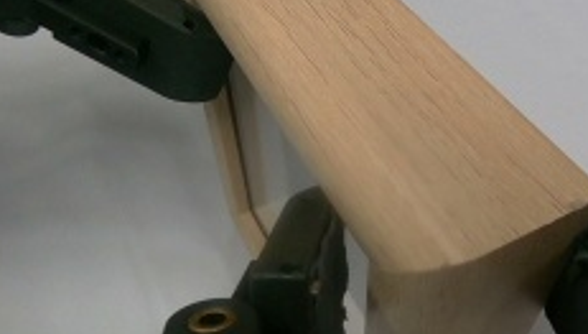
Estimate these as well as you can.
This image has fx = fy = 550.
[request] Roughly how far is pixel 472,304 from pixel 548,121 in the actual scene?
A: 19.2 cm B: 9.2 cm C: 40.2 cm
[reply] A
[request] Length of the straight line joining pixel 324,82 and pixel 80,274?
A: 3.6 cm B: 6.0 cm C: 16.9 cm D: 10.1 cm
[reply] C
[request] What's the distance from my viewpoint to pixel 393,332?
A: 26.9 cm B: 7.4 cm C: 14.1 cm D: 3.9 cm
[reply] B
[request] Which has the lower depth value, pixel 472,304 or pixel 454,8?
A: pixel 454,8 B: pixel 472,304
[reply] B
